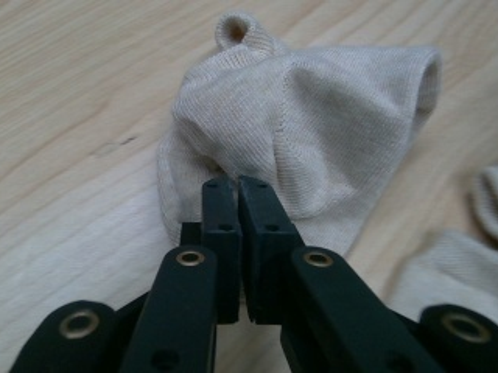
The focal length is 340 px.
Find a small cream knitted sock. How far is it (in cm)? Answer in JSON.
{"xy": [304, 118], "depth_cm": 9.3}
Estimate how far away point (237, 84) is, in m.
0.091
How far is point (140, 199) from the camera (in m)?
0.120
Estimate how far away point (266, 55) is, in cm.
10.2
